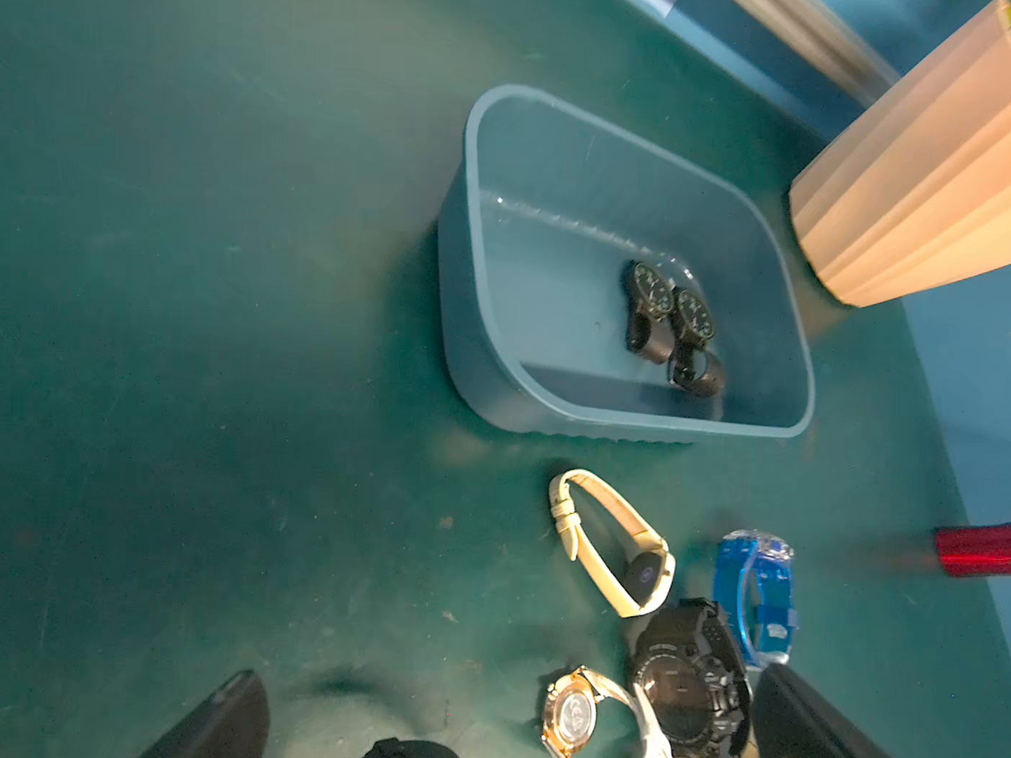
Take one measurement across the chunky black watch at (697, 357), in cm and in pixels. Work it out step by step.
Actual size ≈ 7.3 cm
Edge pixels: (697, 295), (697, 395)
Apparent size = 395 - 295 = 100 px
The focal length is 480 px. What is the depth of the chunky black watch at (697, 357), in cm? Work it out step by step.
Depth = focal length × actual size / apparent size = 480 × 7.3 / 100 = 35.0 cm
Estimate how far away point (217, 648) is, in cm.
17.3
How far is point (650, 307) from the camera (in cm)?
31.6
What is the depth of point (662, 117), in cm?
41.9
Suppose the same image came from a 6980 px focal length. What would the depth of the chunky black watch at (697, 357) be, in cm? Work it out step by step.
Depth = focal length × actual size / apparent size = 6980 × 7.3 / 100 = 509.5 cm
